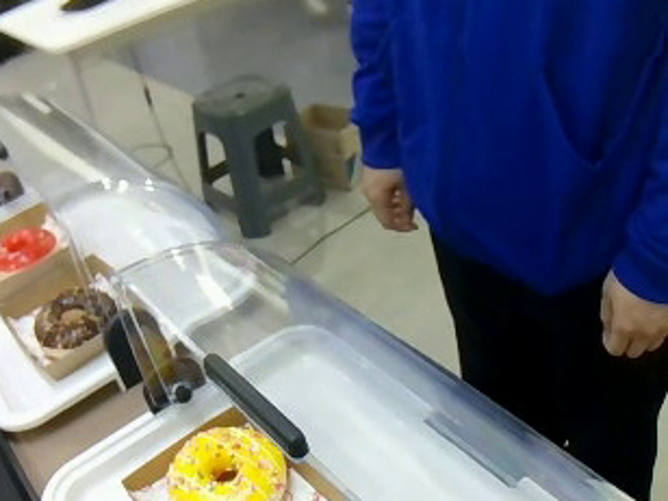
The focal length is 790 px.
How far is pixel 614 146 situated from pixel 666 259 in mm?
109

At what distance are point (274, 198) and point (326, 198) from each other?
18.3cm

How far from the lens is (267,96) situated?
2638 mm

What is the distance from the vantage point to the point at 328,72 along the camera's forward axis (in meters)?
3.55

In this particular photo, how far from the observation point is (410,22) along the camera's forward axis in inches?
30.24

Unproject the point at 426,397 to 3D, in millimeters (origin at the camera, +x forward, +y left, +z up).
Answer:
(517, -62, -98)

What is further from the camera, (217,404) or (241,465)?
(217,404)

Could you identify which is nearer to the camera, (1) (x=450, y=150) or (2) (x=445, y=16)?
(2) (x=445, y=16)

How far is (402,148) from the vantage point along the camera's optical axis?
91.0cm

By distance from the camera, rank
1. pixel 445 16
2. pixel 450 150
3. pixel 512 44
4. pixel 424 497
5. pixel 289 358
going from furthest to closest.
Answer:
pixel 450 150 → pixel 445 16 → pixel 512 44 → pixel 289 358 → pixel 424 497

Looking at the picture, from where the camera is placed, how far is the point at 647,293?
2.228 feet

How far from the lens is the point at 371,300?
222.9 centimetres

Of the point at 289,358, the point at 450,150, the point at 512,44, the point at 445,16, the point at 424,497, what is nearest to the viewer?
the point at 424,497

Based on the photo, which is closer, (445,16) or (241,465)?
(241,465)

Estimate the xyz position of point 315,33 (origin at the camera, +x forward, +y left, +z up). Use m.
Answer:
(4.040, 0.105, 1.143)

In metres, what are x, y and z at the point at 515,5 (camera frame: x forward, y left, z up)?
(0.632, -0.149, 0.210)

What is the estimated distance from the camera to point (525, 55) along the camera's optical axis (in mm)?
649

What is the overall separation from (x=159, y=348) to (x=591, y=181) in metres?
0.41

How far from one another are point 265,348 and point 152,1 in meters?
1.61

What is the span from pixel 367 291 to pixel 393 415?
1766 mm

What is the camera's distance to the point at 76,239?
682 mm

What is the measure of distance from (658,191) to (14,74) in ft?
13.90

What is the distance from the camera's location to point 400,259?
7.798ft
